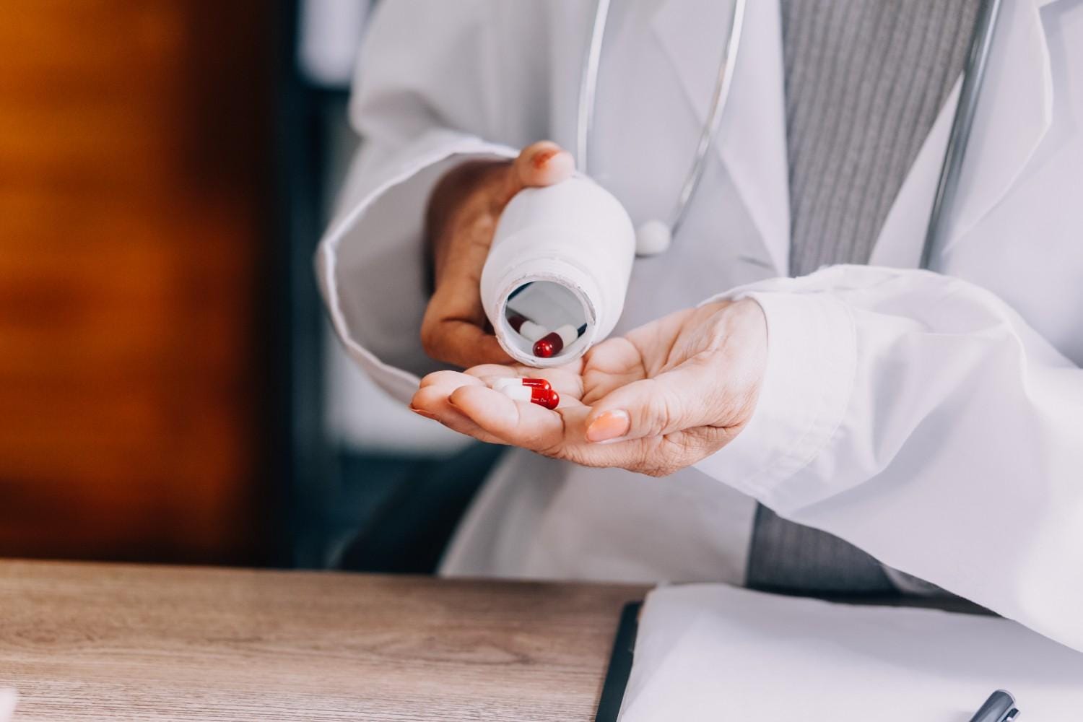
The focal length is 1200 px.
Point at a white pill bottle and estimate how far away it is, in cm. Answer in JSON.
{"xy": [559, 266], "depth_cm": 47.8}
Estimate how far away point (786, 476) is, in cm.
52.6
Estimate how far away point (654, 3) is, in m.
0.640
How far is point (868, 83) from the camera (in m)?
0.614
